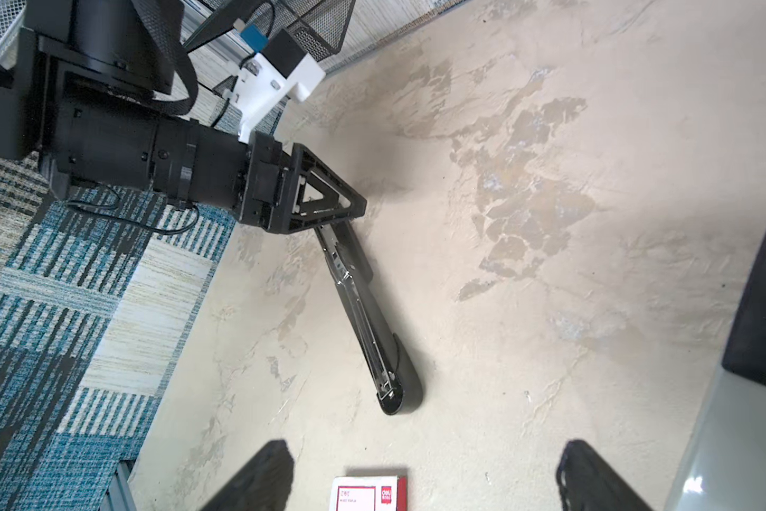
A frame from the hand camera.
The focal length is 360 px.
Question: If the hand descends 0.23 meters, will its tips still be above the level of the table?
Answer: no

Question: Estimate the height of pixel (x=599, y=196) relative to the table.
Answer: 0.000 meters

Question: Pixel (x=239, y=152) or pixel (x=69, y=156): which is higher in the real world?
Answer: pixel (x=69, y=156)

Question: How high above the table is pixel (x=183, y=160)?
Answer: 0.180 meters

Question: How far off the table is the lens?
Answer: 0.225 meters

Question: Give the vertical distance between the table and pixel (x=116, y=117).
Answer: 0.220 meters

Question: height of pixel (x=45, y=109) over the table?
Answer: 0.249 meters

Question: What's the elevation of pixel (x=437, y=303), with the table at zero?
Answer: 0.000 meters

